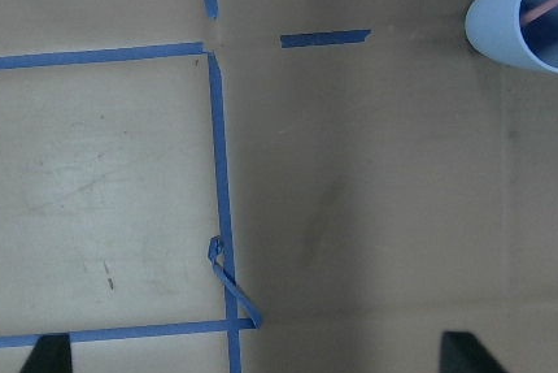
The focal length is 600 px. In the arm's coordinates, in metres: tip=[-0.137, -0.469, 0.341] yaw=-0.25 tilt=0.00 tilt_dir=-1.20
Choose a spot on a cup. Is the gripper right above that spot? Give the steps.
Cup: pixel (554, 14)
Going straight down, the gripper lands at: (226, 147)
Gap right in the image ≈ 0.250 m
Gap up in the image ≈ 0.104 m
Image right, in the arm's axes = (cos(yaw), sin(yaw)) = (cos(-0.25), sin(-0.25)) = (0.969, -0.247)
Image up, in the arm's axes = (-sin(yaw), cos(yaw)) = (0.247, 0.969)
Move = gap right × image right + gap up × image up = 0.250 × (0.969, -0.247) + 0.104 × (0.247, 0.969) = (0.268, 0.039) m
New position = tip + move = (-0.137, -0.469) + (0.268, 0.039) = (0.131, -0.430) m
Distance to move = √(0.268² + 0.039²) = 0.271 m
Lined up (within 0.02 m)? 0.271 ≥ 0.02, so no
